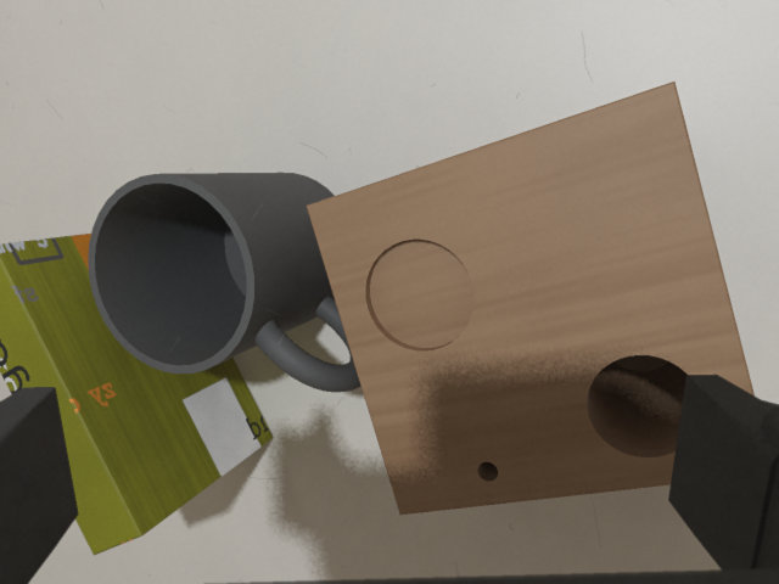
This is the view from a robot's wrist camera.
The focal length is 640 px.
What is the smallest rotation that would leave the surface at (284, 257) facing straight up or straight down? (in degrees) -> Around 90°
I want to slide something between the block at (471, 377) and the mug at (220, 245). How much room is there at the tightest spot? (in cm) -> Around 1.4 cm
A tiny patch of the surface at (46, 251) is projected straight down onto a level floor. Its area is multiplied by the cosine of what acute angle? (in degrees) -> Around 90°
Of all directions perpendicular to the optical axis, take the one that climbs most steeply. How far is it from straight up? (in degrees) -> Around 67°
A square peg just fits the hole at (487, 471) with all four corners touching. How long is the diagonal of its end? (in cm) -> Around 0.6 cm
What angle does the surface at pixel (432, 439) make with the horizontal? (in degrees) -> Around 0°
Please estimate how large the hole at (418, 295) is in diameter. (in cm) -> Around 3.3 cm
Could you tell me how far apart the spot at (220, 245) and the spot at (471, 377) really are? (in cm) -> Around 15.6 cm
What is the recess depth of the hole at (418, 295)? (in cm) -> Around 0.4 cm
